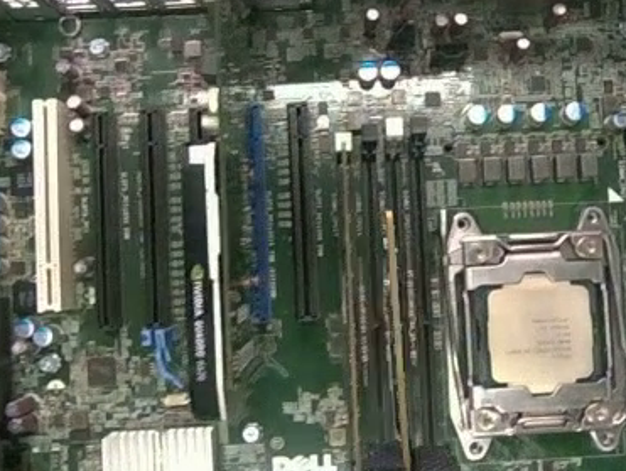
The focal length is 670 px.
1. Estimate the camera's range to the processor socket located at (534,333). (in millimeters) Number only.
270
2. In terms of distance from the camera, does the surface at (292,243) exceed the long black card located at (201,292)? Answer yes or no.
yes
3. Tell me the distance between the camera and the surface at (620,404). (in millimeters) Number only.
272
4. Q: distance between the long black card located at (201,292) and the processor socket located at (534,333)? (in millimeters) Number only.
139
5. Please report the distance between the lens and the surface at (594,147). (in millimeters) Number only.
277
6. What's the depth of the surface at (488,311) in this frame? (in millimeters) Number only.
272
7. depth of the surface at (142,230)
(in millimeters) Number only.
286
